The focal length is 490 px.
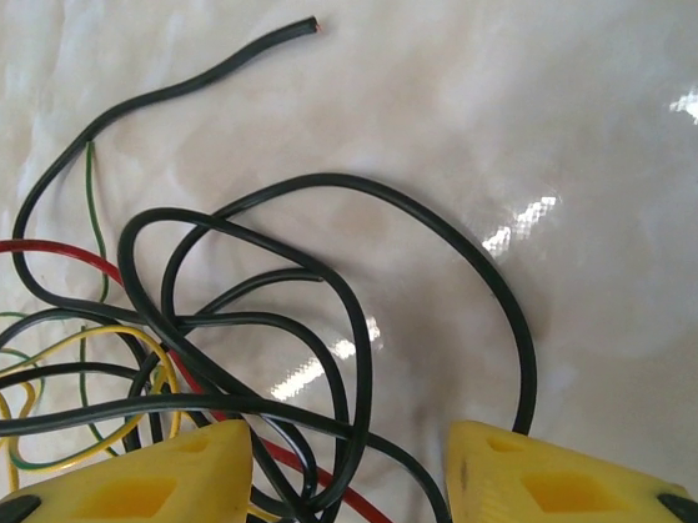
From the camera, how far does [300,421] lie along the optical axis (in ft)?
0.325

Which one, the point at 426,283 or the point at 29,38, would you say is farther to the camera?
the point at 29,38

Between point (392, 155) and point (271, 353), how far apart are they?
0.062 metres

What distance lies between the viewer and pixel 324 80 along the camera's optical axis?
114 millimetres

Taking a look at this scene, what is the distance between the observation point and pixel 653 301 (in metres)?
0.092

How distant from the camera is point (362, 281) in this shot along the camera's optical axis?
118 millimetres

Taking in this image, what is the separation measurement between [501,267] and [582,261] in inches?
0.61

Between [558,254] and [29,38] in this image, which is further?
[29,38]

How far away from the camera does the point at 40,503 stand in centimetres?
6.2

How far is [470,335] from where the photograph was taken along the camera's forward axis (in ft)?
0.356

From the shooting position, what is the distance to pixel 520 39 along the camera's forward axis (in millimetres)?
95

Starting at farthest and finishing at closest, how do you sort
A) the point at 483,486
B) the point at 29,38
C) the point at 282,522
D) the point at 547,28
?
the point at 29,38 > the point at 282,522 > the point at 547,28 > the point at 483,486

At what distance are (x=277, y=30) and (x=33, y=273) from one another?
0.129 meters

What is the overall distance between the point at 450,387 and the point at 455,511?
29 millimetres

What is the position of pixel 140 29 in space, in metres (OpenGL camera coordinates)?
(-0.059, 0.065, -0.136)

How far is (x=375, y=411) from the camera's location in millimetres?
122

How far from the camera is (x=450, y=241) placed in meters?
0.106

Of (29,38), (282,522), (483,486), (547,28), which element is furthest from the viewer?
(29,38)

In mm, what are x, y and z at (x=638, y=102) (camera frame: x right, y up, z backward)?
(52, 29, -88)

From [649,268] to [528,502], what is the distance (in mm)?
53

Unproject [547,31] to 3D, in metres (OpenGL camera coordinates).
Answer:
(0.038, 0.044, -0.093)

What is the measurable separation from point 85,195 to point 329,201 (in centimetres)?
8.9

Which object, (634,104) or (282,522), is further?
(282,522)
